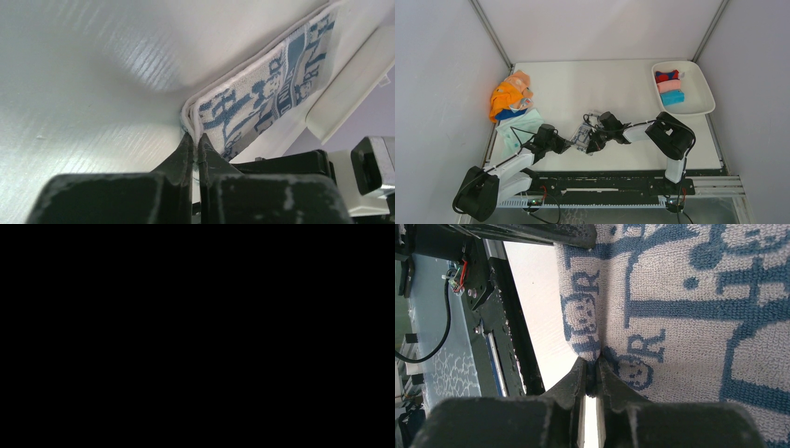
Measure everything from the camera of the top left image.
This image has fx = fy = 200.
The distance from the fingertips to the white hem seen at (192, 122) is 1.2 centimetres.
